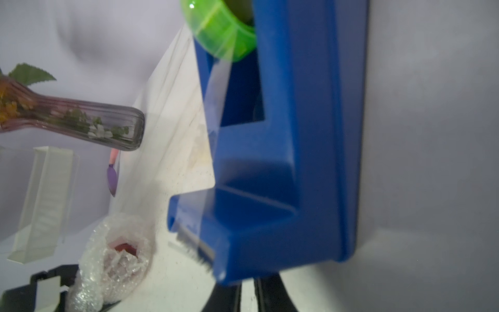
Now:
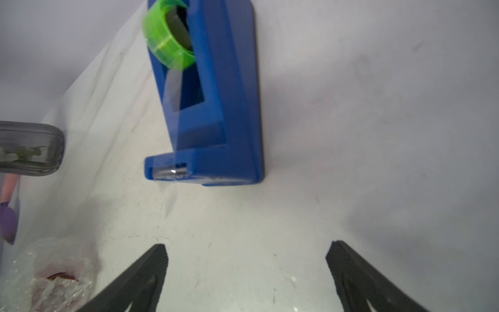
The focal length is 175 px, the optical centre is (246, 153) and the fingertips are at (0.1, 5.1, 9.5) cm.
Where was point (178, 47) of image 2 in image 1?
[230, 22]
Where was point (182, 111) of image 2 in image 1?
[225, 129]
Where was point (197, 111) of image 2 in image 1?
[250, 135]
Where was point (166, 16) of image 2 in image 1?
out of view
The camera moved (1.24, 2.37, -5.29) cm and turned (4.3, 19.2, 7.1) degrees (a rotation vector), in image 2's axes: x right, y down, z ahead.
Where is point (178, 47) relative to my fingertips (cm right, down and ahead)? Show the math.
Match in image 1: (230, 22)
Lens distortion: small
Without the rotation = (230, 22) rotated by (-4.3, -19.2, -7.1) degrees = (152, 36)
Disparity in x = 152 − 178 = -26 px
Pixels from centre = 152 − 246 = -94 px
Depth = (focal length × move right − pixels from centre × move ahead) / disparity = (175 × 1.24 − (-94) × (-5.29)) / (-26) = (217 − 497.26) / (-26) = -280.26 / (-26) = 10.8 cm
Right of the camera ≈ -4.2 cm
Down from the camera ≈ -6.1 cm
From the fingertips = (right, down, depth) − fingertips = (-4.2, -6.1, 10.8) − (0.1, 5.1, 9.5) = (-4.3, -11.2, 1.3) cm
Would the fingertips close on that exact spot? no
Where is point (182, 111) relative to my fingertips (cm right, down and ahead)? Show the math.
Match in image 1: (225, 129)
Lens distortion: small
Without the rotation = (225, 129) rotated by (-4.3, -19.2, -7.1) degrees = (159, 147)
Disparity in y = 147 − 111 = 36 px
Pixels from centre = 147 − 153 = -6 px
Depth = (focal length × move down − pixels from centre × move ahead) / disparity = (175 × 2.37 − (-6) × (-5.29)) / 36 = (414.75 − 31.74) / 36 = 383.01 / 36 = 10.6 cm
Right of the camera ≈ -3.9 cm
Down from the camera ≈ -2.3 cm
From the fingertips = (right, down, depth) − fingertips = (-3.9, -2.3, 10.6) − (0.1, 5.1, 9.5) = (-4.0, -7.4, 1.1) cm
Would the fingertips close on that exact spot? no
